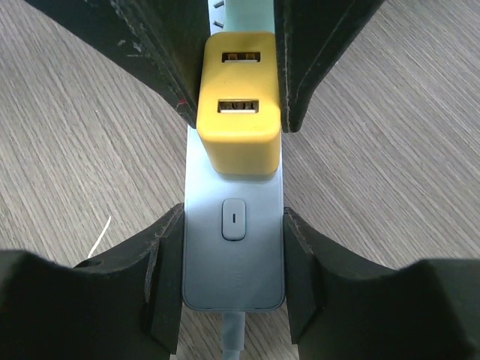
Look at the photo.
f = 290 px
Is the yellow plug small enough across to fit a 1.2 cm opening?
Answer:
no
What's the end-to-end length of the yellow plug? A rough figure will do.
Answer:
around 5 cm
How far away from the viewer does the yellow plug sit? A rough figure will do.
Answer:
around 9 cm
